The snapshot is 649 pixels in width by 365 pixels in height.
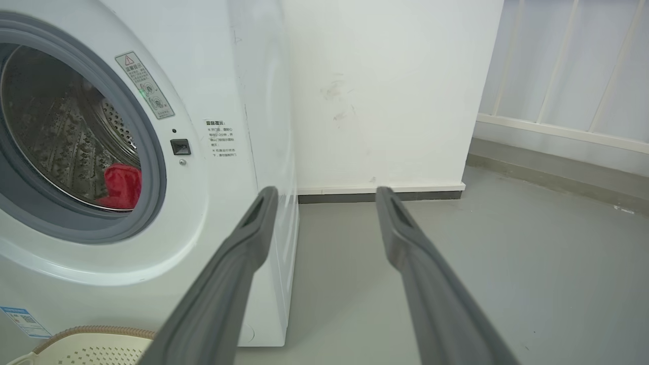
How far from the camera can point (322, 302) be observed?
664 mm

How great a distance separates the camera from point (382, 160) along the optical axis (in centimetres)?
99.5

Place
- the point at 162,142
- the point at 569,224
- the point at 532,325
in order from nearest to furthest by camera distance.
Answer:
the point at 162,142 → the point at 532,325 → the point at 569,224

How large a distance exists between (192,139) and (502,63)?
1.57 meters

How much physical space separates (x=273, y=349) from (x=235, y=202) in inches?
15.97

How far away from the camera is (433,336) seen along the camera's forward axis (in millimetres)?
63

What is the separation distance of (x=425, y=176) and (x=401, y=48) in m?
0.49

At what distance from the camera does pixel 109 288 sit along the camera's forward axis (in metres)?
0.45

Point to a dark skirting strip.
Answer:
[405, 196]

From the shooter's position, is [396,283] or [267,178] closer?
[267,178]

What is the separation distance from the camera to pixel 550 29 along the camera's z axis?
111.1 cm

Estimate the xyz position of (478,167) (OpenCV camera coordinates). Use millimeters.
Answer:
(828, -65, 1340)

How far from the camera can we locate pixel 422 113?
916 millimetres

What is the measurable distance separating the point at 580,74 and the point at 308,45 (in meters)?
1.26

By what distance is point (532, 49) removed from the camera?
1.19 metres

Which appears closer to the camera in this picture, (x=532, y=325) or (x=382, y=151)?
(x=532, y=325)

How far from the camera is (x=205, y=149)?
1.051 feet

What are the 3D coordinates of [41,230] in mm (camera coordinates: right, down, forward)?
(-484, 87, 407)
